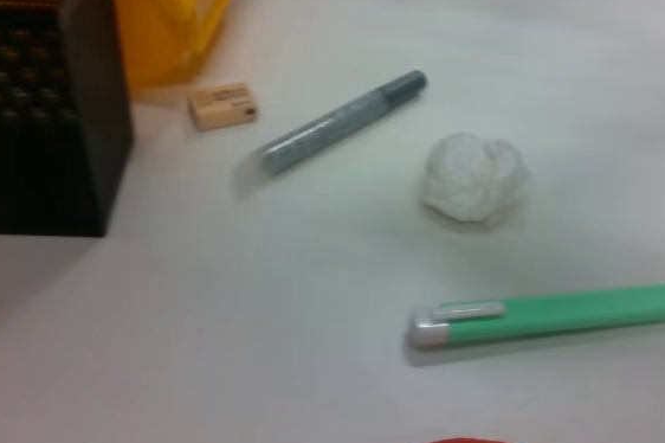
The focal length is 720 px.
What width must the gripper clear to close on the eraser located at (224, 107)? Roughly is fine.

2 cm.

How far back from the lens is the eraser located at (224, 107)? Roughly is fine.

37 cm.

